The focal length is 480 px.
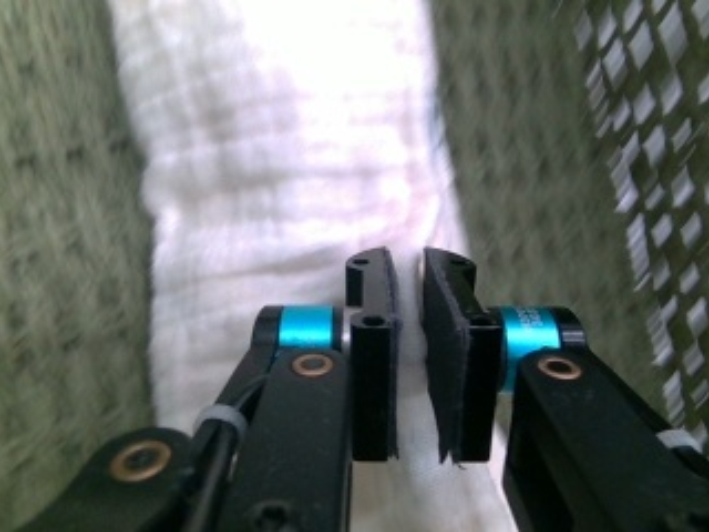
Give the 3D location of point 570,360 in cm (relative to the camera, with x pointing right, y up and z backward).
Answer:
(3.3, -1.4, -7.2)

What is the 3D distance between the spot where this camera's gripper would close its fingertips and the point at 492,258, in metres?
0.043

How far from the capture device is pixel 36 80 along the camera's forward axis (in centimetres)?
11.7

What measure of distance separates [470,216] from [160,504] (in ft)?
0.372

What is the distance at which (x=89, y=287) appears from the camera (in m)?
0.117

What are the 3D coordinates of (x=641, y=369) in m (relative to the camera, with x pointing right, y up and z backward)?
(0.093, -0.033, -0.153)

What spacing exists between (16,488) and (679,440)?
134 millimetres

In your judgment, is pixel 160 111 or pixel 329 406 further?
pixel 160 111

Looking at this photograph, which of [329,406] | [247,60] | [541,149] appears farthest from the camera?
[541,149]

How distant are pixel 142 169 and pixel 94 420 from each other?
63 millimetres

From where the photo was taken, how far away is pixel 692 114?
4.88 inches

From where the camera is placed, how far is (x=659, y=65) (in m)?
0.129

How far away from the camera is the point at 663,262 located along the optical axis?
144 mm

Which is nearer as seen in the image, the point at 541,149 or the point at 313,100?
the point at 313,100

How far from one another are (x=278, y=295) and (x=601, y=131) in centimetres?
11.9

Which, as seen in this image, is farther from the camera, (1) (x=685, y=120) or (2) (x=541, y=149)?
(2) (x=541, y=149)

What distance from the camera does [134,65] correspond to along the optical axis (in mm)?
117

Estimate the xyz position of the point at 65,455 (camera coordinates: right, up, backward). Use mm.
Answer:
(-69, -45, -115)

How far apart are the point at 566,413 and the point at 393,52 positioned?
97 mm

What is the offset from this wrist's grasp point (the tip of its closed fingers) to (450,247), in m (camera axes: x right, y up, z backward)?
(0.015, 0.013, -0.014)

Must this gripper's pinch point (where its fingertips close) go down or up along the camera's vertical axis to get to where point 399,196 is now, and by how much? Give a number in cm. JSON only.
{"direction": "up", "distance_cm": 2.3}

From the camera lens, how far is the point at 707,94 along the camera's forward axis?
119 mm

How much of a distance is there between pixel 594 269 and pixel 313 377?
0.117m

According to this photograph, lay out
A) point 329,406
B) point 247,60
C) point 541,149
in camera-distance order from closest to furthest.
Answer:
1. point 329,406
2. point 247,60
3. point 541,149

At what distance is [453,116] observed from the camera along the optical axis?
0.141m

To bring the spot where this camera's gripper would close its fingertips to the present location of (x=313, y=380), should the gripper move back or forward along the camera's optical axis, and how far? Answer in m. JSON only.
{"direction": "back", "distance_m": 0.046}

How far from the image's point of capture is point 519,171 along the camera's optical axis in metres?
0.146
